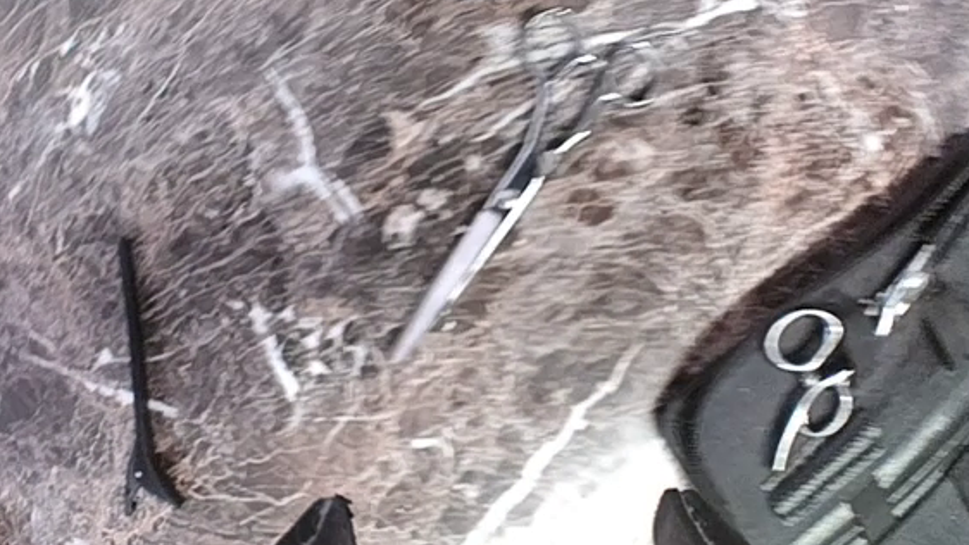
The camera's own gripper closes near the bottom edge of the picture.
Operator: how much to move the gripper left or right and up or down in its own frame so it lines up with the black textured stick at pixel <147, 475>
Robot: 0.146 meters left, then 0.093 meters down
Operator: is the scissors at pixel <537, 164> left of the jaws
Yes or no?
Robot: no
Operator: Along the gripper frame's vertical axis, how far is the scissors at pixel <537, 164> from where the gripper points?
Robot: 0.013 meters up
